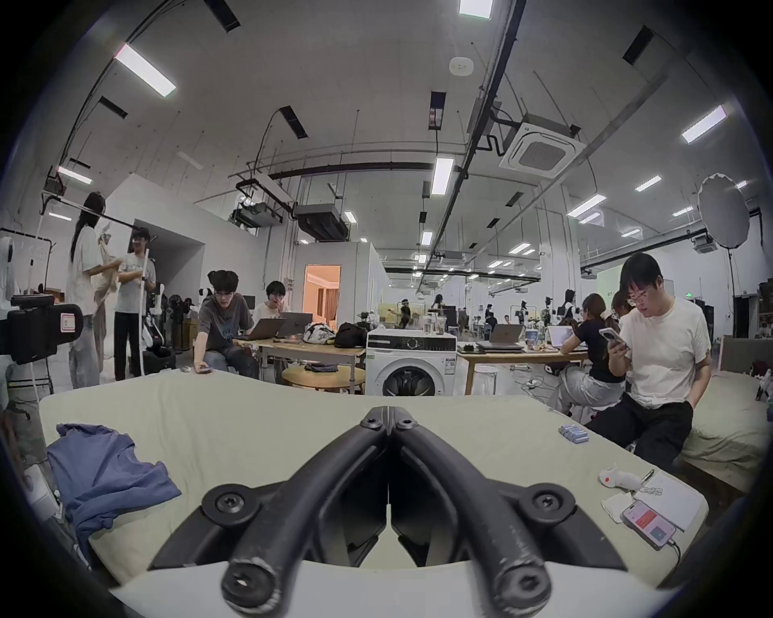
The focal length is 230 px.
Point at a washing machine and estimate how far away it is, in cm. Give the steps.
Pixel: (406, 363)
Edges: (366, 361), (455, 365)
Apparent size = sqrt((455 - 366)**2 + (365 - 361)**2) = 89 px
Physical size ~ 57.9 cm
Distance from the camera = focal length * physical size / apparent size = 230 * 57.9 / 89 = 149.6 cm
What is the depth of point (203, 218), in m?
3.683
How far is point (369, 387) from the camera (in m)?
1.443
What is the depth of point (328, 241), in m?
6.470
